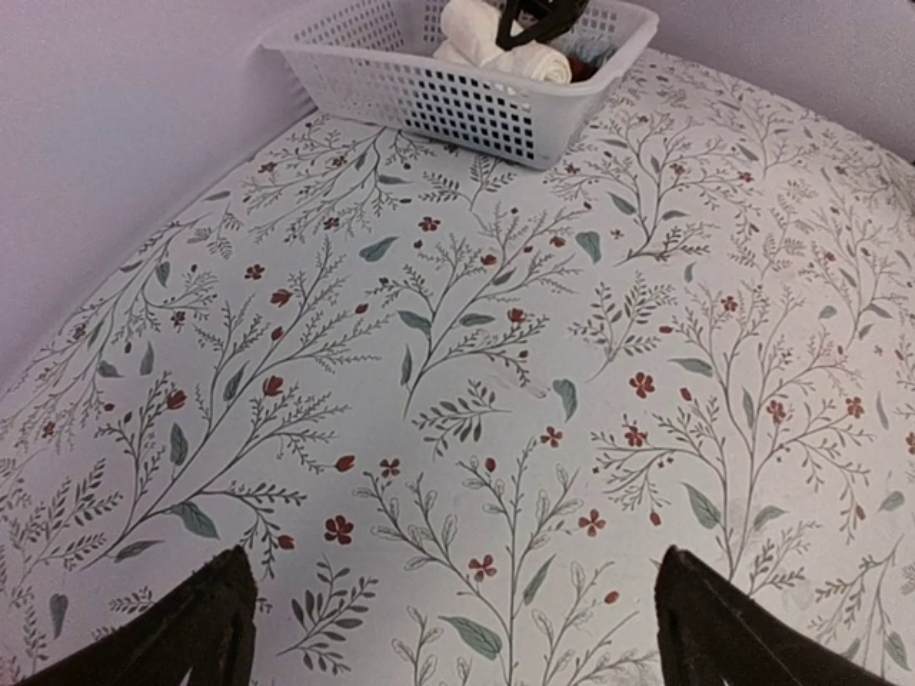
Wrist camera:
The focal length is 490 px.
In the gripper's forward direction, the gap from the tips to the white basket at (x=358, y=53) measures 354mm.
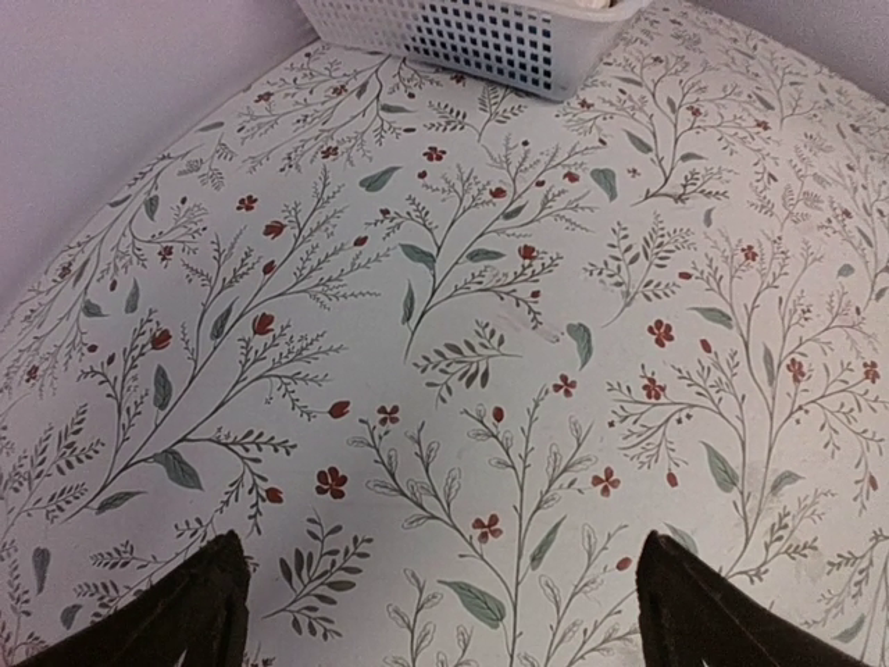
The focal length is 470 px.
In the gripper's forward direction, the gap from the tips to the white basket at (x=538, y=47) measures 292mm.
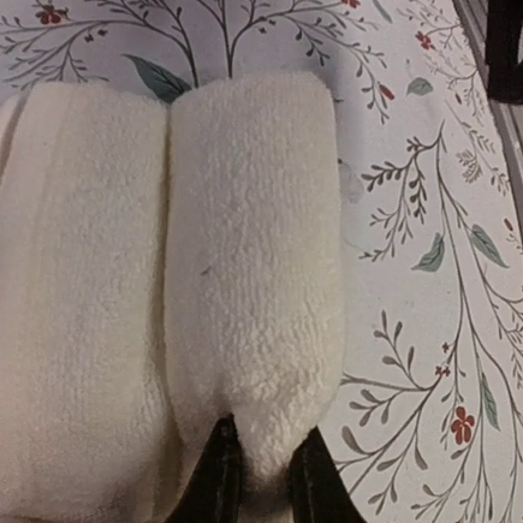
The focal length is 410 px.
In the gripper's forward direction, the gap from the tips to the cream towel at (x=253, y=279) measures 15mm.
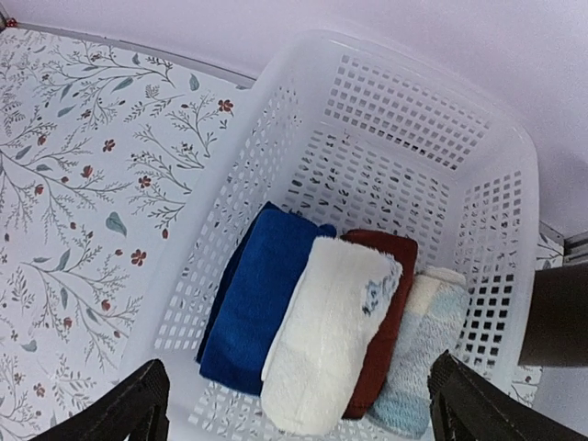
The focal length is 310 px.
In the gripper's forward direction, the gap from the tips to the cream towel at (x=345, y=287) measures 91mm.
